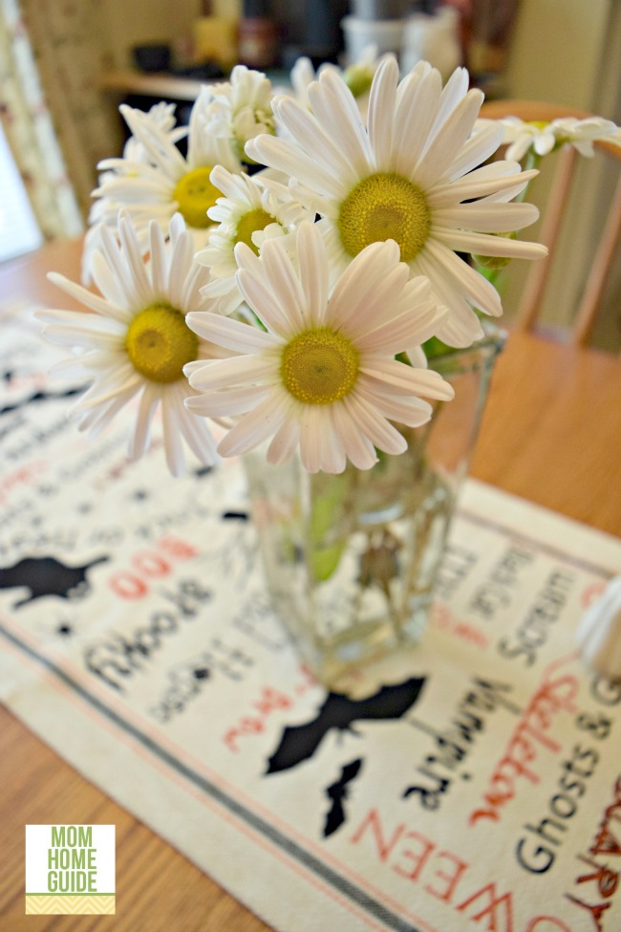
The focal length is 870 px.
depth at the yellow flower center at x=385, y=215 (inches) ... 10.3
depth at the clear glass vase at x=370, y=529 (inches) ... 15.2
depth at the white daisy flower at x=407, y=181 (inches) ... 10.2
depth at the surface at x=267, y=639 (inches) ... 17.5
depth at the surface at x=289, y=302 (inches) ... 9.8
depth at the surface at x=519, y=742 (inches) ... 15.5
